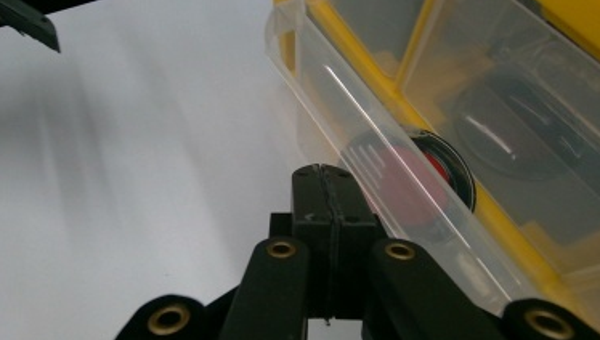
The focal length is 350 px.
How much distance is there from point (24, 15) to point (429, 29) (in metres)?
0.243

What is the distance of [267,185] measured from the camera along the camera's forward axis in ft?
0.998

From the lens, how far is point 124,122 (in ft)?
1.087

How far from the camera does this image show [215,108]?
13.42 inches

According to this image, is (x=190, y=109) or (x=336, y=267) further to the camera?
(x=190, y=109)

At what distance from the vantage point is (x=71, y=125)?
0.329 metres

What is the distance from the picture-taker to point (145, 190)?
300mm

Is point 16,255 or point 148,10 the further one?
point 148,10

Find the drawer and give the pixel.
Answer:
(393, 159)

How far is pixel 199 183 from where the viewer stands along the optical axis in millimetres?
304

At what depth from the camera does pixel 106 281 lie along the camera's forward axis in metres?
0.265

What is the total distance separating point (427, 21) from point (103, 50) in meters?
0.356

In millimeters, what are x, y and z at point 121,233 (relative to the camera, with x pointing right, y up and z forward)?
(-148, -52, 282)

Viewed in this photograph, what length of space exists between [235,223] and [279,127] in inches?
4.00

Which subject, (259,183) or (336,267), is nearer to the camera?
(336,267)

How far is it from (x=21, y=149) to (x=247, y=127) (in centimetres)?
21.4

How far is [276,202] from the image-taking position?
29.7 cm

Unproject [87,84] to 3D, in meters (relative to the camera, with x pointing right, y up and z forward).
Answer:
(-0.222, 0.090, 0.352)
